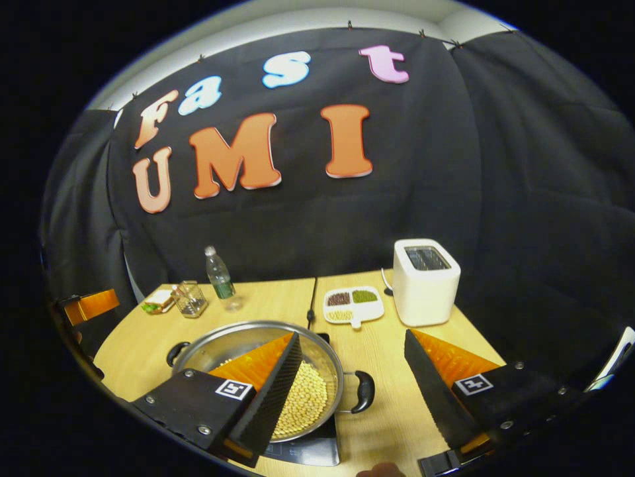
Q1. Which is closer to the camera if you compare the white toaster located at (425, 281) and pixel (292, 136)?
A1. white toaster located at (425, 281)

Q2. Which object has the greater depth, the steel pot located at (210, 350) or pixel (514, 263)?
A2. pixel (514, 263)

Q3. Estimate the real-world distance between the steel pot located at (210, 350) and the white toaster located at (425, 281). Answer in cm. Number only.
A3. 46.9

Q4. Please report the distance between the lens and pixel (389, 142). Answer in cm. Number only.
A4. 68.5

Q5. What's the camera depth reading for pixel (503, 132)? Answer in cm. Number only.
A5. 48.3

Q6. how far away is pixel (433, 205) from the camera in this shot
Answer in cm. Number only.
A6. 74.2

